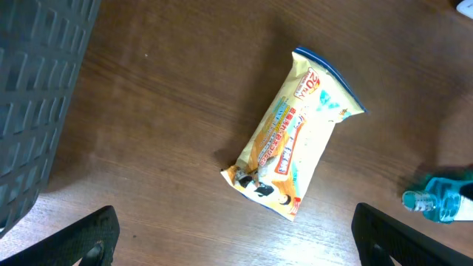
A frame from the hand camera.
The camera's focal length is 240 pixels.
What left-right shift would put the TCP in line with the blue bottle? -> Right by 32.4 cm.
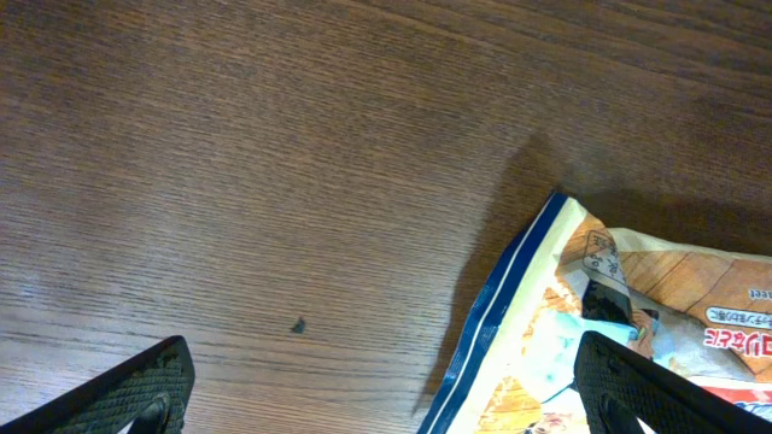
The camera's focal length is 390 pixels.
What left-right shift would put the TCP in line with the packet? -> Right by 11.7 cm.
